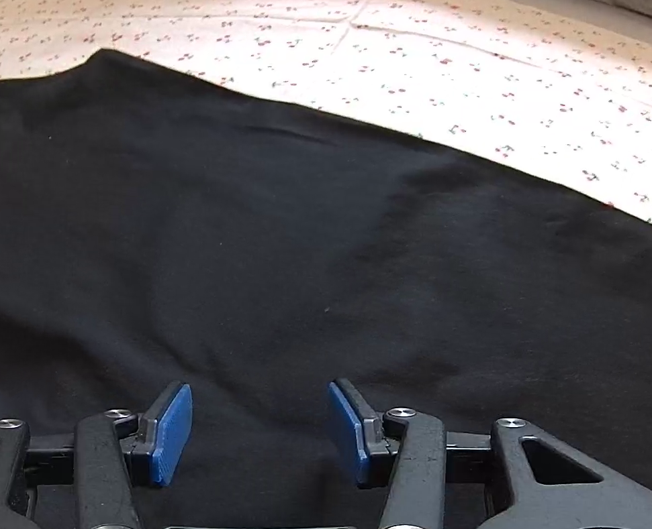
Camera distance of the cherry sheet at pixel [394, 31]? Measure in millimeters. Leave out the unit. 407
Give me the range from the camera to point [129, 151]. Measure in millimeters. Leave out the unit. 275
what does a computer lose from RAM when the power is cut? It loses whatever data was held there, since ordinary RAM is volatile.
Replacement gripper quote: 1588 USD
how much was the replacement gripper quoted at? 1588 USD
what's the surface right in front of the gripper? Black fabric
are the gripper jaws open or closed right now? Open
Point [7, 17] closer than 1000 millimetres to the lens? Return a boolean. true
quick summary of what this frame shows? A gripper with two blue-padded fingers is over a black cloth, with a white sheet with a small red print behind it.
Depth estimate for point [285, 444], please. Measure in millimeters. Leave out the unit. 176
